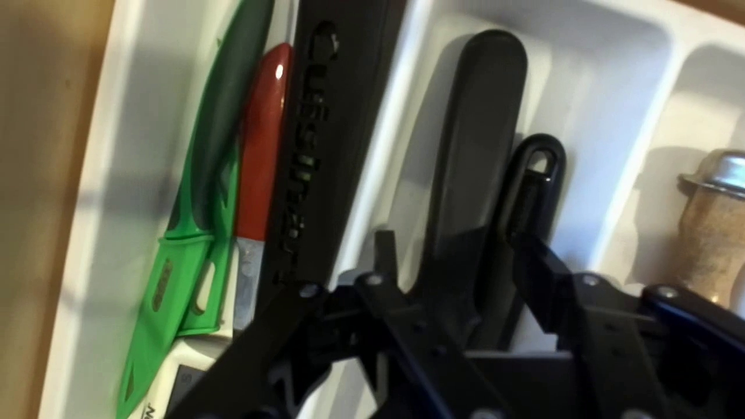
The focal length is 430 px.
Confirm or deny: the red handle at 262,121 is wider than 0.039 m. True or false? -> false
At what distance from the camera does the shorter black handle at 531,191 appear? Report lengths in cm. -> 18.6 cm
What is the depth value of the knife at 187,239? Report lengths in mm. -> 182 mm
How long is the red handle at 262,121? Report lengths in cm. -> 8.4 cm
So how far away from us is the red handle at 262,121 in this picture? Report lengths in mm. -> 186 mm
